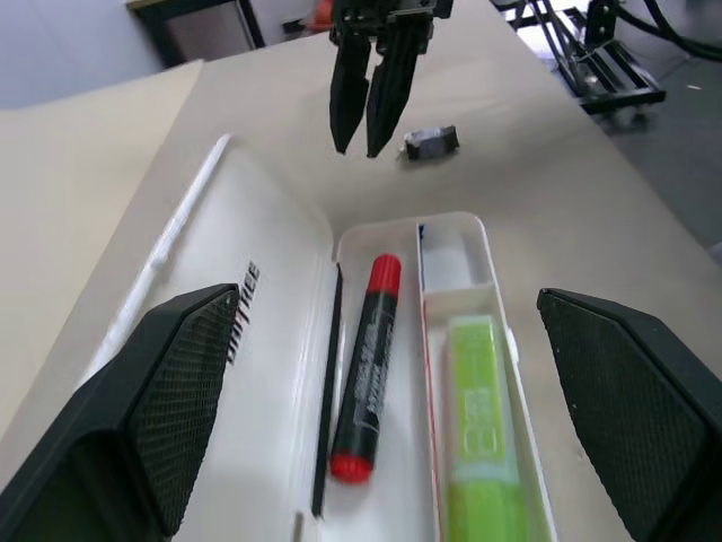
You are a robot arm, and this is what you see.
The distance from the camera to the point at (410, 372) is 8.4 in.
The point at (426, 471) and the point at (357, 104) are 8.1 in apart.
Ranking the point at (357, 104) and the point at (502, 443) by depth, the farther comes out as the point at (357, 104).
